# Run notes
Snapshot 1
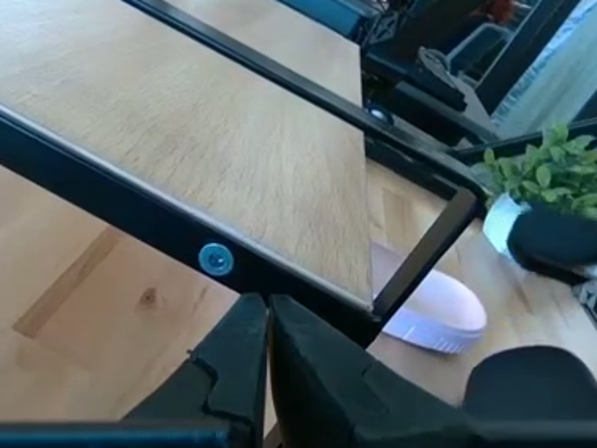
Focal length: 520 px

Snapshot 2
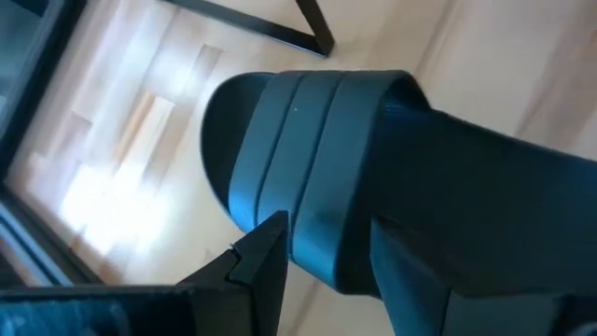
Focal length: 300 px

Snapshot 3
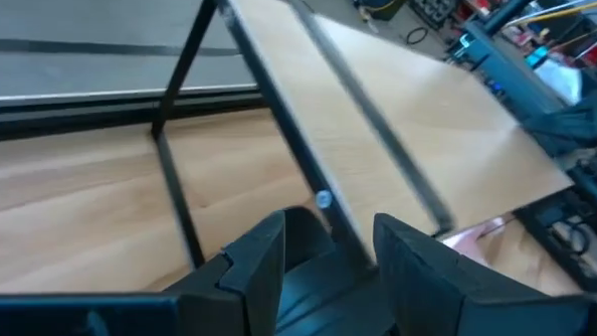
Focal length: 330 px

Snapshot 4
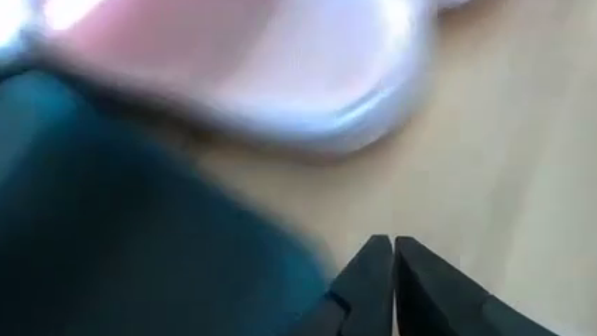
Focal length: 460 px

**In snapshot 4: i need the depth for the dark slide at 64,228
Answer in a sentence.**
It's 17.7 cm away.

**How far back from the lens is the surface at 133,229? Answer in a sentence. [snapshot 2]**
I'd say 24.4 cm.

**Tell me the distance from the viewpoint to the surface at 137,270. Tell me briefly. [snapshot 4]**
Roughly 16.6 cm from the viewpoint.

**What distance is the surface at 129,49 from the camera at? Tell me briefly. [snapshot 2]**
Approximately 28.7 cm.

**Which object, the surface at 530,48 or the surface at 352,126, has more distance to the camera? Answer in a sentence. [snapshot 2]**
That would be the surface at 530,48.

